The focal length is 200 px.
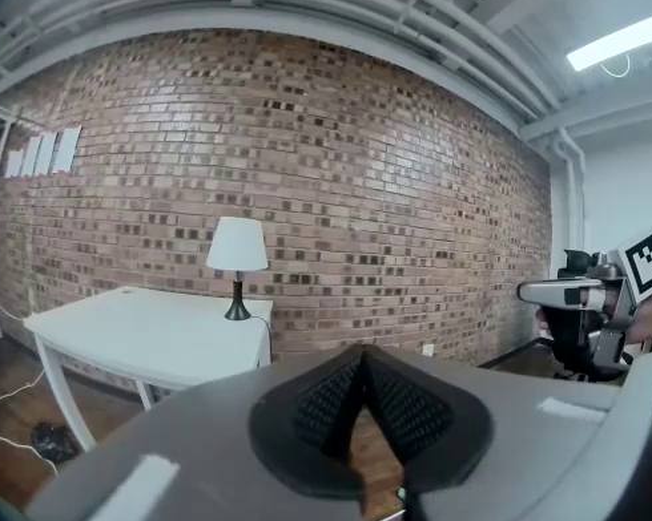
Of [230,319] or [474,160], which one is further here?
[474,160]

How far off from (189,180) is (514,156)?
2588 mm

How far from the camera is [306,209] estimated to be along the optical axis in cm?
100.2

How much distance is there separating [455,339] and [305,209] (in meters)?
1.409

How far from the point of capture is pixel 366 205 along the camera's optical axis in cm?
105.7

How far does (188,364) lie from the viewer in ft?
1.377

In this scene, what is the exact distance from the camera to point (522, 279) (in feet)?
4.638

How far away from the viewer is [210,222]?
92.7 cm

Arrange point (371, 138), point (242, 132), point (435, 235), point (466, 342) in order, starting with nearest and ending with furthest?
point (242, 132)
point (371, 138)
point (435, 235)
point (466, 342)

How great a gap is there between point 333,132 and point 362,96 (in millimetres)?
342

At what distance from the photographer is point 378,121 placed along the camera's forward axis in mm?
1019

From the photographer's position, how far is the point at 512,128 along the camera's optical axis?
48.62 inches

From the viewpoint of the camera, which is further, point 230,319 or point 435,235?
point 435,235

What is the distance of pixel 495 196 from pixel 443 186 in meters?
0.620

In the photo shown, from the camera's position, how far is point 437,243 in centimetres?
116.7

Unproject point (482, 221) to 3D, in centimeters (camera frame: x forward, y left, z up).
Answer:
(123.3, -118.9, 29.3)

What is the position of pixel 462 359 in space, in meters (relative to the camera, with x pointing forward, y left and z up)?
(1.314, -1.070, -0.835)

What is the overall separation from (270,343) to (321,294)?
368mm

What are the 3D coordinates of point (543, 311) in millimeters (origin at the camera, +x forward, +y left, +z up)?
(168, -279, -75)

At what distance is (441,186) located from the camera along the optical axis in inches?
44.70

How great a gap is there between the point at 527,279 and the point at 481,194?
115.5 cm

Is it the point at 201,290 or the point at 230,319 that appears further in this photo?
the point at 201,290

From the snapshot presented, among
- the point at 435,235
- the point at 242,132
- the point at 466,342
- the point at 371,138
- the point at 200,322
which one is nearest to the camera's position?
the point at 200,322
